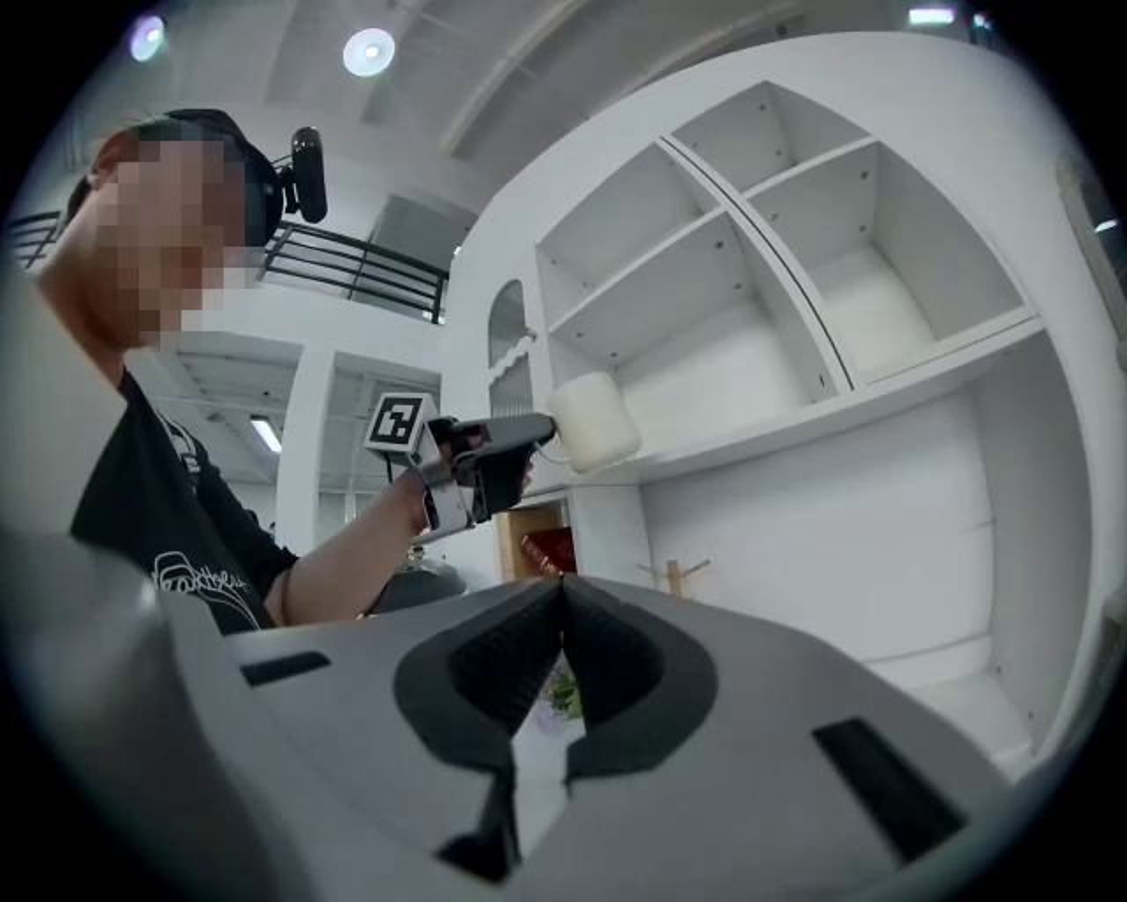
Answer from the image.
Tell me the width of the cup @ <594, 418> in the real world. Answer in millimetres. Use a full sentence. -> Edge to edge, the cup @ <594, 418> spans 84 millimetres.
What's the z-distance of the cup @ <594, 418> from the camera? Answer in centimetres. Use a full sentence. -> In camera coordinates, the cup @ <594, 418> has a depth of 28.3 centimetres.
